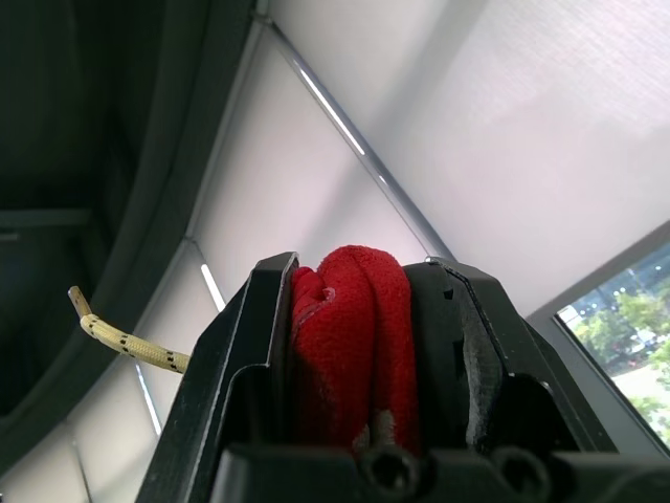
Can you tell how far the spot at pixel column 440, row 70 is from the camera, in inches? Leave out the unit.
33
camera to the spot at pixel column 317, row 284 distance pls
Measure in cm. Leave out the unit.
8
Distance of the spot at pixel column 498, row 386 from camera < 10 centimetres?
Yes
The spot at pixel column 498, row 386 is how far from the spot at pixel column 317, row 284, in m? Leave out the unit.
0.04
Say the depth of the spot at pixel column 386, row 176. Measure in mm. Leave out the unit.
998
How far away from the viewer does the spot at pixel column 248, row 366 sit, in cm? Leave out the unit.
6
